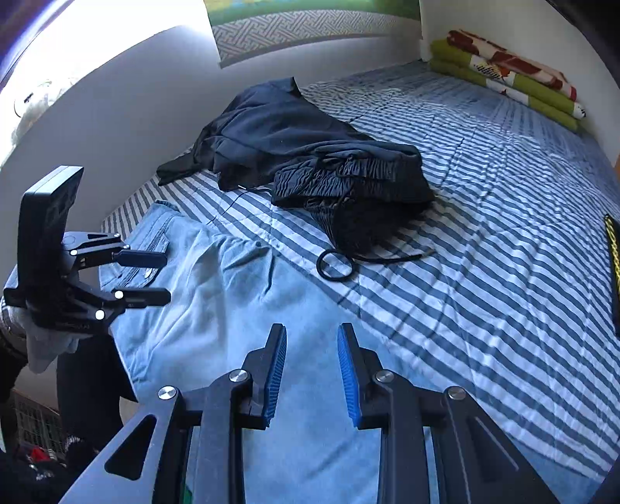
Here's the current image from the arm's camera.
Query: Can you tell me which is farther away, the spot at 139,359 or the spot at 435,201?
Result: the spot at 435,201
Query: Can you tell how far the spot at 260,94 is from the camera?
Result: 12.9 inches
Query: Under 20 inches from the camera, the spot at 360,309?
Result: yes
Query: For this image, is the camera closer to the spot at 135,355 or not, when compared with the spot at 173,220?
Result: yes
Query: Kindly provide the distance between the spot at 139,359 and the spot at 360,309.
Result: 10.2 inches
Query: How far is the spot at 367,151 from me, looking through this camera?
Result: 9.0 inches
